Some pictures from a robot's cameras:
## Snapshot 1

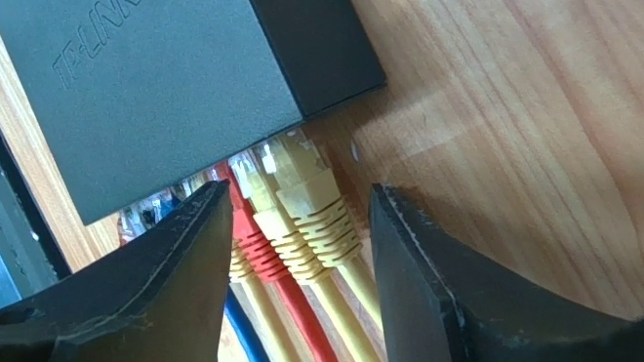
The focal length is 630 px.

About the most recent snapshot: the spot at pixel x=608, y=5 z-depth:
97 mm
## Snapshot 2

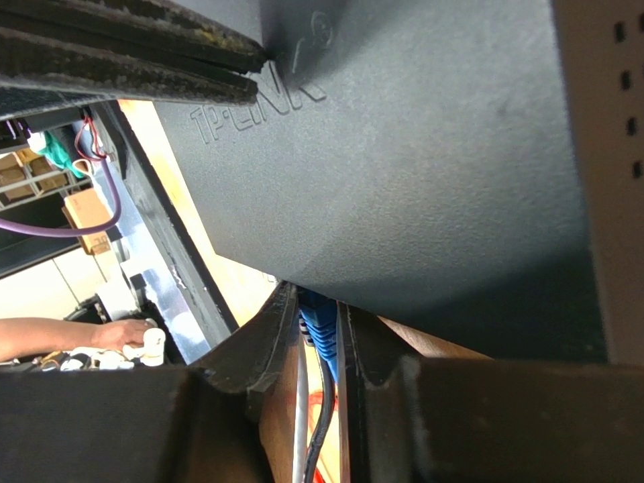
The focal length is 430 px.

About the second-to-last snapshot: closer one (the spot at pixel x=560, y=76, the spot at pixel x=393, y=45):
the spot at pixel x=560, y=76
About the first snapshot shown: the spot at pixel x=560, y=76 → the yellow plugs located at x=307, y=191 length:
61 mm
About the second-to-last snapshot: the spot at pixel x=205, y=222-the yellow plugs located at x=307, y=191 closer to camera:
the spot at pixel x=205, y=222
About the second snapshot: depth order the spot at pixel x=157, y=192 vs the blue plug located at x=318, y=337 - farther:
the spot at pixel x=157, y=192
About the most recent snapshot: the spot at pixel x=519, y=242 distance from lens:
53 mm
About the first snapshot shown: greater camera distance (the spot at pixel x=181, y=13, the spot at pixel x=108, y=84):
the spot at pixel x=108, y=84
